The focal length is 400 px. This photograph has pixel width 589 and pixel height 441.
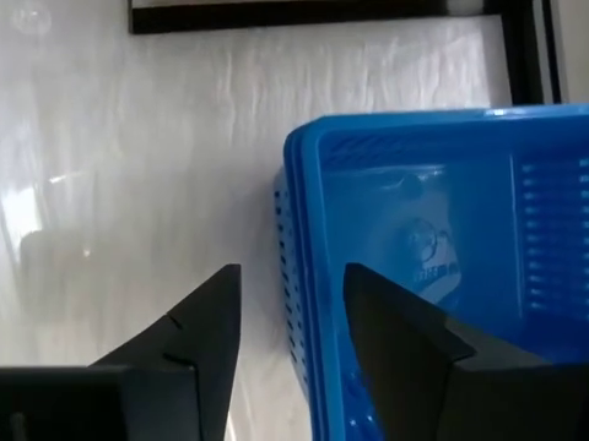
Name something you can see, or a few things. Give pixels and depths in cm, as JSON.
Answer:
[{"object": "blue basket", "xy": [452, 245], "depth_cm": 21.3}]

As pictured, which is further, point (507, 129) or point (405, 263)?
point (405, 263)

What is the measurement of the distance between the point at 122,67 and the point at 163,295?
9.5cm

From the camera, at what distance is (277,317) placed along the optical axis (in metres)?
0.184

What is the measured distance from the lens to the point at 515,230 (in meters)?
0.224

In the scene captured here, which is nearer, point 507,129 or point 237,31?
point 507,129

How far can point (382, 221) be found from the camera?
19.9 centimetres

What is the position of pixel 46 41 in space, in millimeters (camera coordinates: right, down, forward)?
(-95, -69, 144)

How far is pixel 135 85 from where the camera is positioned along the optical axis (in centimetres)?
15.7

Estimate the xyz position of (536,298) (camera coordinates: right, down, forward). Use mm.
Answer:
(125, 40, 216)

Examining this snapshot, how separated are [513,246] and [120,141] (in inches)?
8.09

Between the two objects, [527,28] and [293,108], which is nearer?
[293,108]

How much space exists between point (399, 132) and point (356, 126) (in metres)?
0.022

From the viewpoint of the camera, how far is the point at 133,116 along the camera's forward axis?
0.516 feet

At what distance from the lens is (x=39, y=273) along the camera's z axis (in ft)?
0.479

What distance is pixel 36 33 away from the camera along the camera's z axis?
14.3 cm

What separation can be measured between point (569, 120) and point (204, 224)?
0.144m

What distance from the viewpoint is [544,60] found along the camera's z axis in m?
0.226
